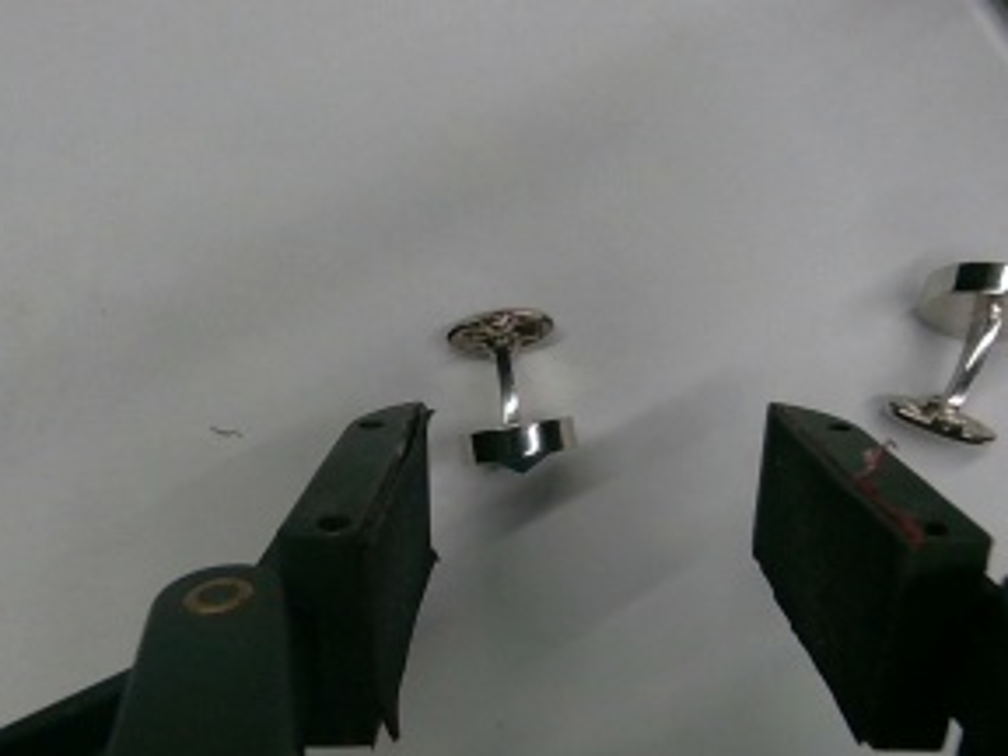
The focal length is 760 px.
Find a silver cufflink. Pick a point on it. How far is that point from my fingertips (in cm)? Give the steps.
Where the fingertips would meet: at (586, 471), depth ≈ 11.4 cm
Silver cufflink: at (988, 302), depth ≈ 11.3 cm
Forward = object depth - fingertip depth = 11.3 - 11.4 = -0.1 cm
Right of the fingertips ≈ 6.0 cm
Down from the fingertips ≈ -2.5 cm
Total distance = √(forward² + right² + down²) = √((-0.1)² + 6.0² + (-2.5)²) = 6.5 cm
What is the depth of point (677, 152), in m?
0.131
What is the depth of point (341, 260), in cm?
13.0
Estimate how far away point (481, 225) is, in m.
0.130
